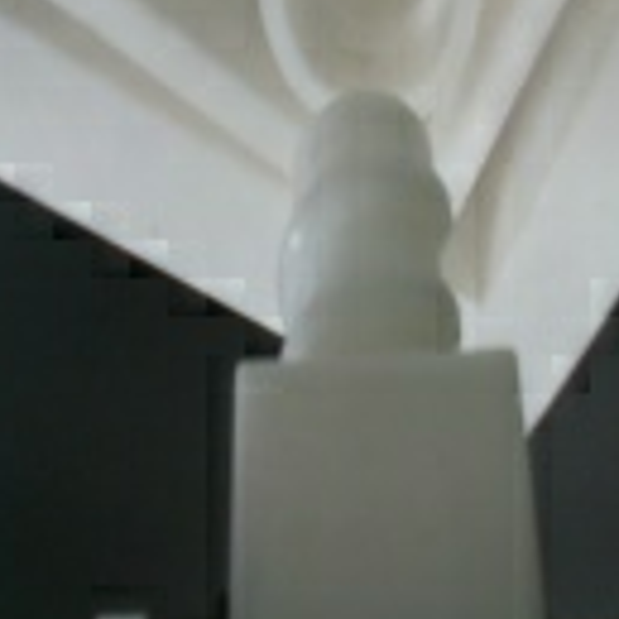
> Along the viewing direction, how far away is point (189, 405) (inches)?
~8.0 inches.
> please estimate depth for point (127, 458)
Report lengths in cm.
~21.5 centimetres.
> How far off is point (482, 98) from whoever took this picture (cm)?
~12.0 centimetres.
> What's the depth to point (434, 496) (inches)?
~2.8 inches.
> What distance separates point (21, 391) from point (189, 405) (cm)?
~4.5 centimetres.
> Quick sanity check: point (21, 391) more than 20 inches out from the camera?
No.
